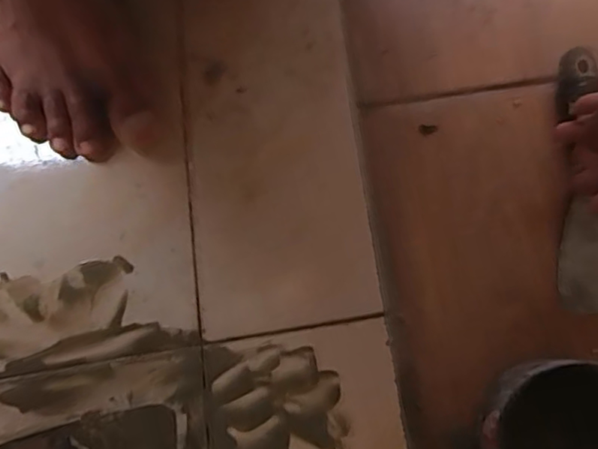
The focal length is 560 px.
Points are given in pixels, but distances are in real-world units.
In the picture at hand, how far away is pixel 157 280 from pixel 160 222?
0.130 ft

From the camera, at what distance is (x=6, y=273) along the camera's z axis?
413 millimetres

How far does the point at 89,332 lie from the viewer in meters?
0.39

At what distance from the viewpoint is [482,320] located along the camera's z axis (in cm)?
39.5

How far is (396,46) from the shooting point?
456mm

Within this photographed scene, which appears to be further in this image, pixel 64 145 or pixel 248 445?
pixel 64 145

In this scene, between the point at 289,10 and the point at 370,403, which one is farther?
the point at 289,10

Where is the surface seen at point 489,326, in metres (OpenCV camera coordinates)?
(0.138, 0.074, 0.393)

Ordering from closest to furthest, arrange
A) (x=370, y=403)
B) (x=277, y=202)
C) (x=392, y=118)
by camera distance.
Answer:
(x=370, y=403)
(x=277, y=202)
(x=392, y=118)

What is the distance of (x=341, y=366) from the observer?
36.1cm

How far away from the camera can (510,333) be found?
15.33 inches

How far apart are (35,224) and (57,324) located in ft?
0.24

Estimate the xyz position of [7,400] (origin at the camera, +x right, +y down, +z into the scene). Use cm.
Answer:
(-17.8, 11.0, 39.2)

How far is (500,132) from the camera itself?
422 millimetres

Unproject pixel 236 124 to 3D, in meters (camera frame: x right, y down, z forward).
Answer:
(-0.043, -0.072, 0.416)

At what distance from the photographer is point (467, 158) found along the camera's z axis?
1.391 ft

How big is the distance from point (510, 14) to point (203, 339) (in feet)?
1.15

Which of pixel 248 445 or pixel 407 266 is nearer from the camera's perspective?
pixel 248 445

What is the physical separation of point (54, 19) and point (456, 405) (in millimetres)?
379

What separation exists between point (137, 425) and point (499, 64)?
1.182 ft

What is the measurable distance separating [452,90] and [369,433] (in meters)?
0.26

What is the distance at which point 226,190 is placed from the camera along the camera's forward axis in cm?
40.5

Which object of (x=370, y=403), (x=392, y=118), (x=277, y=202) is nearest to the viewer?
(x=370, y=403)
